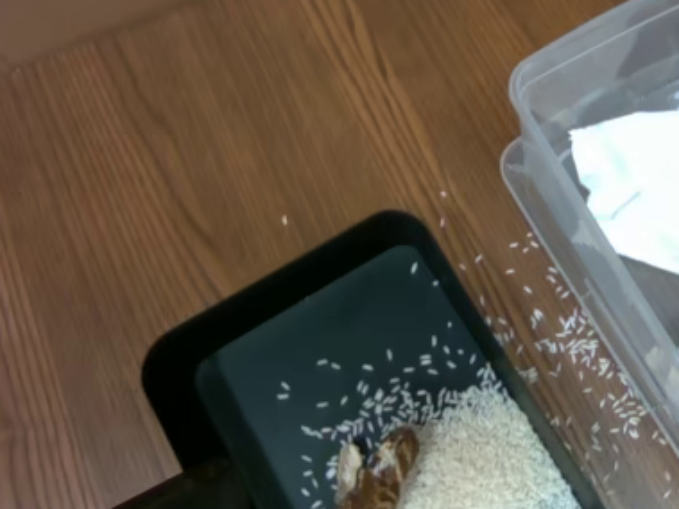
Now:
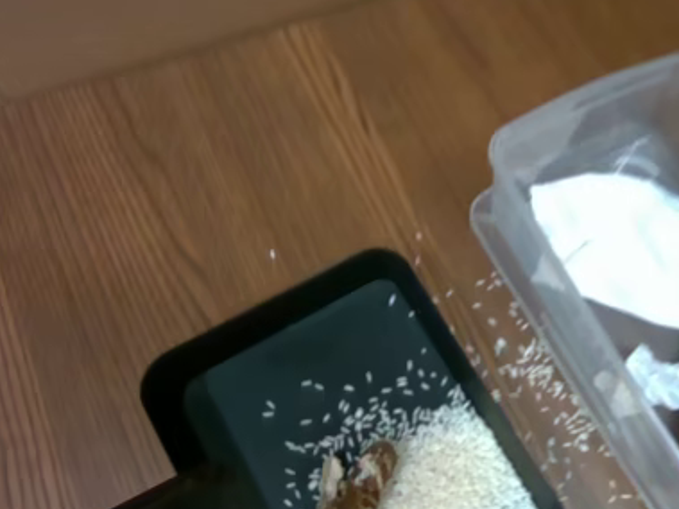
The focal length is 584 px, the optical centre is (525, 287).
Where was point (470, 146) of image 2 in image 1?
[501, 85]
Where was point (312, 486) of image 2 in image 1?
[330, 475]
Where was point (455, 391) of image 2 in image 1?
[486, 370]
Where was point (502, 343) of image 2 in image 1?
[539, 314]
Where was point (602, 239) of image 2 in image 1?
[656, 189]
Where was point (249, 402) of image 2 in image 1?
[263, 383]
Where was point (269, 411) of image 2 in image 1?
[284, 393]
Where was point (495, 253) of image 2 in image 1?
[530, 211]
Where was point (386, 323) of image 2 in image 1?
[408, 294]
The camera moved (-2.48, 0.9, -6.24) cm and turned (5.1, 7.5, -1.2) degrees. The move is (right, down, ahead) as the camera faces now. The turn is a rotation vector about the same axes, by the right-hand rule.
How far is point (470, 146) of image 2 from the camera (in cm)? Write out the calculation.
Same point in image 1: (501, 85)
Lens distortion: small
With the camera's turn undone = (501, 85) rotated by (-5.1, -7.5, 1.2) degrees = (429, 138)
Disparity in x = 429 - 470 = -41 px
Pixels from centre = 429 - 525 = -96 px
Depth = (focal length · move right - pixels from centre · move ahead) / disparity = (584 · (-2.48) - (-96) · (-6.24)) / (-41) = (-1448.32 - 599.04) / (-41) = -2047.36 / (-41) = 49.9 cm
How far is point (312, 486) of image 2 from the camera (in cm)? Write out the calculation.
Same point in image 1: (330, 475)
Lens distortion: small
With the camera's turn undone = (330, 475) rotated by (-5.1, -7.5, 1.2) degrees = (227, 542)
Disparity in x = 227 - 312 = -85 px
Pixels from centre = 227 - 525 = -298 px
Depth = (focal length · move right - pixels from centre · move ahead) / disparity = (584 · (-2.48) - (-298) · (-6.24)) / (-85) = (-1448.32 - 1859.52) / (-85) = -3307.84 / (-85) = 38.9 cm
